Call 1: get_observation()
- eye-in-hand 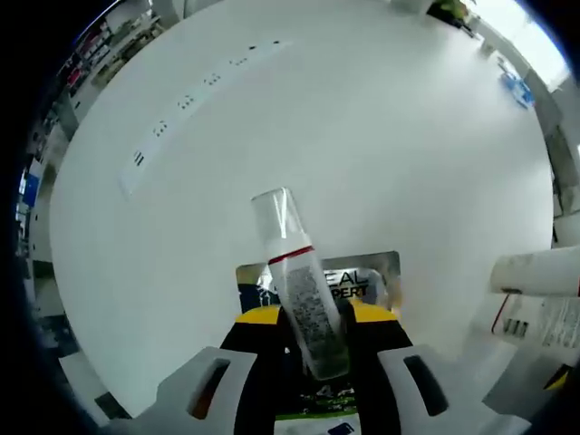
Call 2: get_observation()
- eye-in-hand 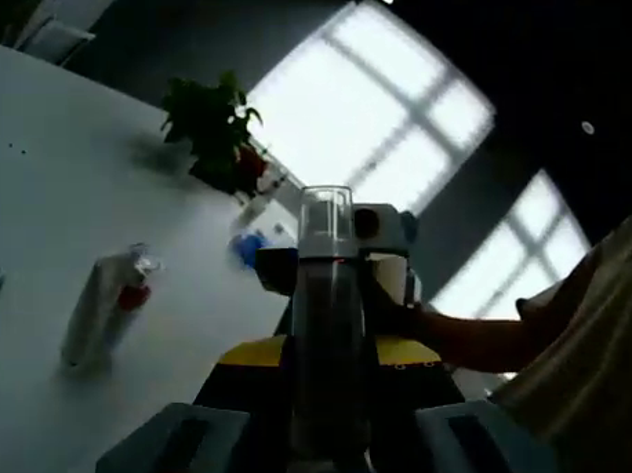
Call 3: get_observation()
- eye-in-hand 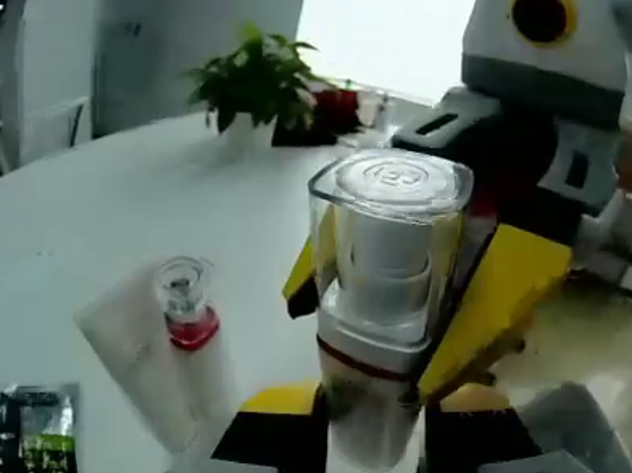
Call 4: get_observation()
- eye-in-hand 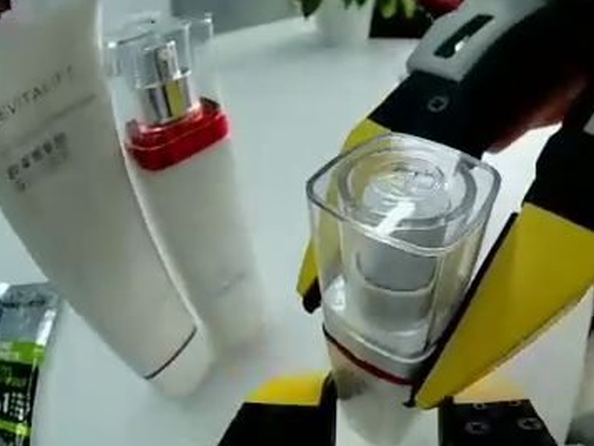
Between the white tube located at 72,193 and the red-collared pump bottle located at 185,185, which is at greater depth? The red-collared pump bottle.
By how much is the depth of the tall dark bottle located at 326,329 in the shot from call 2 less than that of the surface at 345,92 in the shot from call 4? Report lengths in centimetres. 39.2 centimetres.
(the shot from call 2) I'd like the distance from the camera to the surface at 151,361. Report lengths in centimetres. Roughly 32.2 centimetres.
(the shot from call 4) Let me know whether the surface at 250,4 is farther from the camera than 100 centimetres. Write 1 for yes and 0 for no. 1
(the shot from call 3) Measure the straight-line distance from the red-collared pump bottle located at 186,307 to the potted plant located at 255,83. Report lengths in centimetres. Roughly 76.1 centimetres.
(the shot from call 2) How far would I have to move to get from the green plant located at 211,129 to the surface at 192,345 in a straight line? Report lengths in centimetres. Roughly 69.2 centimetres.
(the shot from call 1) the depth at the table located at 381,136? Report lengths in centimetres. Roughly 14.7 centimetres.
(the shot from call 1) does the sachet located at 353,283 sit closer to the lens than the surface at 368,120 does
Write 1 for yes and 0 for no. 1
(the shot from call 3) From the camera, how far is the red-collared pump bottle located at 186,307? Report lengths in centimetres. Roughly 20.7 centimetres.
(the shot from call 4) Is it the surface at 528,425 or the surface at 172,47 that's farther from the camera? The surface at 172,47.
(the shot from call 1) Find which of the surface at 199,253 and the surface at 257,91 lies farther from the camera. The surface at 257,91.
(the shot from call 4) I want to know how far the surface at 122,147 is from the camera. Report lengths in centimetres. Roughly 11.5 centimetres.
